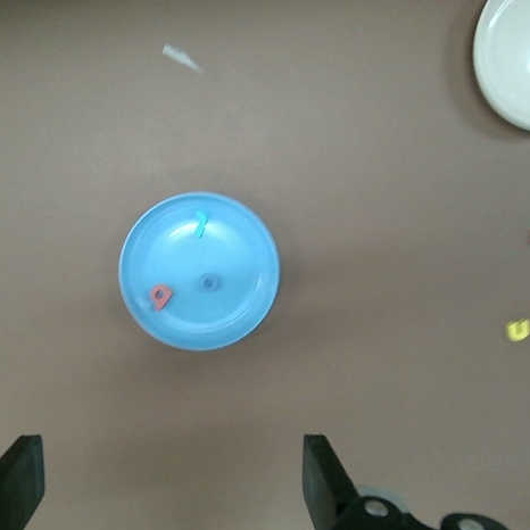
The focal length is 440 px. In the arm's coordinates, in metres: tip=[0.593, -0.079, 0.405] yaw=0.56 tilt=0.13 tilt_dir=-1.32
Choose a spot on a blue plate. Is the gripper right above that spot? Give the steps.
Blue plate: at (200, 262)
Going straight down, the gripper lands at: (206, 259)
Gap right in the image ~ -0.007 m
Gap up in the image ~ -0.002 m
Image right, in the arm's axes = (cos(yaw), sin(yaw)) = (cos(0.56), sin(0.56)) = (0.847, 0.531)
Image up, in the arm's axes = (-sin(yaw), cos(yaw)) = (-0.531, 0.847)
Move = gap right * image right + gap up * image up = -0.007 * (0.847, 0.531) + (-0.002) * (-0.531, 0.847) = (-0.005, -0.005) m
New position = tip + move = (0.593, -0.079) + (-0.005, -0.005) = (0.588, -0.084) m
Length of the move = sqrt((-0.005)**2 + (-0.005)**2) = 0.007 m
Lined up (within 0.02 m)? 0.007 < 0.02, so yes
